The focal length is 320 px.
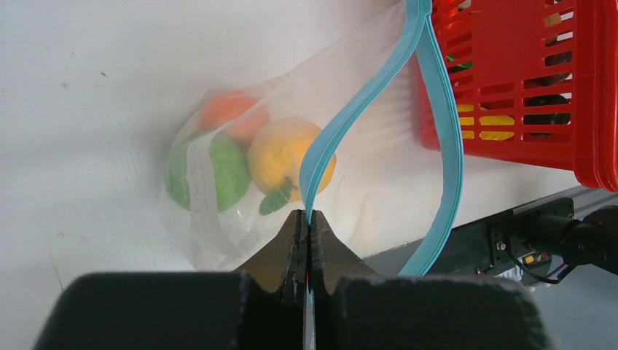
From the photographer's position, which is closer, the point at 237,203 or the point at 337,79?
the point at 237,203

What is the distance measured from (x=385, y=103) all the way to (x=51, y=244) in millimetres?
416

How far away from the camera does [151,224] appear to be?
34.2cm

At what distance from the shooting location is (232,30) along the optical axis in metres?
0.357

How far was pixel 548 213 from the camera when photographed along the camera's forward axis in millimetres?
536

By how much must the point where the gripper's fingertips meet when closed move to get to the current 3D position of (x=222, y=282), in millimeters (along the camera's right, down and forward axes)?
(-8, -8, -117)

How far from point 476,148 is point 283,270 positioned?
319 millimetres

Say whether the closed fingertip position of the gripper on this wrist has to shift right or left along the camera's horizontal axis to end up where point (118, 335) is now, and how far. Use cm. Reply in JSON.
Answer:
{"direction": "left", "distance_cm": 1.6}

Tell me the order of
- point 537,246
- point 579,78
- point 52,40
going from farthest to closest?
point 537,246 → point 52,40 → point 579,78

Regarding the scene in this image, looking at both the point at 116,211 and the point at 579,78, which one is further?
the point at 116,211

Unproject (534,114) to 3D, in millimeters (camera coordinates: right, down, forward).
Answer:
(192, -58, 262)

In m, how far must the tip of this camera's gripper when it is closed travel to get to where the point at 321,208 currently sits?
0.258

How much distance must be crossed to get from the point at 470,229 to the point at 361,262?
472 millimetres

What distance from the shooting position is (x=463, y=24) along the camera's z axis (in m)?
0.334

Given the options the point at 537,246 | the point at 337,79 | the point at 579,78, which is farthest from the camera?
the point at 537,246

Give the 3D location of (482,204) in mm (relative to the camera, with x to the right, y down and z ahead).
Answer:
(275, 37, 494)

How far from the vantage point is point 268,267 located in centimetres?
8.0

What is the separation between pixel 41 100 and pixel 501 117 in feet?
1.486

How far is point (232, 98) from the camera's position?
1.152ft

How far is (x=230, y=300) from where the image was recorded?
0.103 ft

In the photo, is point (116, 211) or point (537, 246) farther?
point (537, 246)

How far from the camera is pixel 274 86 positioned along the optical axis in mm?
377

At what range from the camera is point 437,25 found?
0.370 metres

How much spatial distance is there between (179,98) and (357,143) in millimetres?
222

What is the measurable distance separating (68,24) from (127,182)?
0.167 meters

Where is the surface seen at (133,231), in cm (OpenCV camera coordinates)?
(-19.0, 5.4, 33.6)

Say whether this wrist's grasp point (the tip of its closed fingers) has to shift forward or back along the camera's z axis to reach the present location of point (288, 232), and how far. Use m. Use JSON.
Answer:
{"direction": "back", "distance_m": 0.039}
